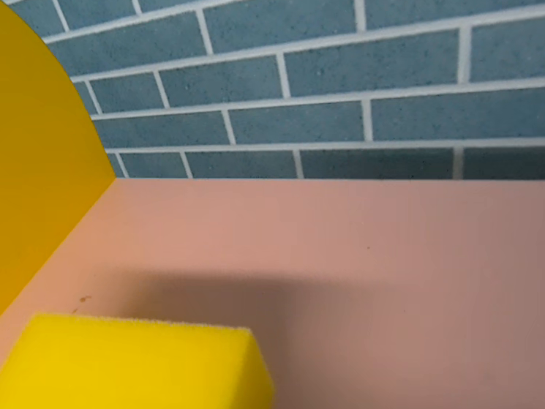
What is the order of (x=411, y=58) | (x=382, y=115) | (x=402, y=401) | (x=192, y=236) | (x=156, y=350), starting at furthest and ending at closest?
(x=382, y=115), (x=411, y=58), (x=192, y=236), (x=402, y=401), (x=156, y=350)

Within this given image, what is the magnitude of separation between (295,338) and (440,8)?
0.284 m

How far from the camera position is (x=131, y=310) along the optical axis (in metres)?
0.176

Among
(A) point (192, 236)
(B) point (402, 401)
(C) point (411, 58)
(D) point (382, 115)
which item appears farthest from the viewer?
(D) point (382, 115)

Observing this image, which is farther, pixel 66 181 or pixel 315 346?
pixel 66 181

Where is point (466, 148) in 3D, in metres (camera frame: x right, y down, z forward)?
(0.134, -0.032, 0.421)

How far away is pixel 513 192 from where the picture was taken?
186 millimetres

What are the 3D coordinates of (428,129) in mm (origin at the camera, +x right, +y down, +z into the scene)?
(108, -47, 422)

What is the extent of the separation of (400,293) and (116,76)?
419 millimetres

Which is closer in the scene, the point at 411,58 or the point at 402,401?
the point at 402,401

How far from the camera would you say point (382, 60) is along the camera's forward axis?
1.332 ft

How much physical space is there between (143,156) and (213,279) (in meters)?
0.399

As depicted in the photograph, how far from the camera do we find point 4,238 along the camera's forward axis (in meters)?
0.190

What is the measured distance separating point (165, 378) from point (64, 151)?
155 millimetres

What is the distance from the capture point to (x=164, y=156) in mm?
541

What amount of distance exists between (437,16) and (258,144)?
0.550ft

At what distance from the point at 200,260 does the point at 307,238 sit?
40 millimetres

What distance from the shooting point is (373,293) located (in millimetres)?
161

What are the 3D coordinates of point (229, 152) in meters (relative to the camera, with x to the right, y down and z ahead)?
(-0.045, -0.045, 0.504)

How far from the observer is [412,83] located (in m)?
0.407

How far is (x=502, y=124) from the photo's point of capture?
403 millimetres

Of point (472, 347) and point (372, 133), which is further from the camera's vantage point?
point (372, 133)

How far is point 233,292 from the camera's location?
6.81 inches
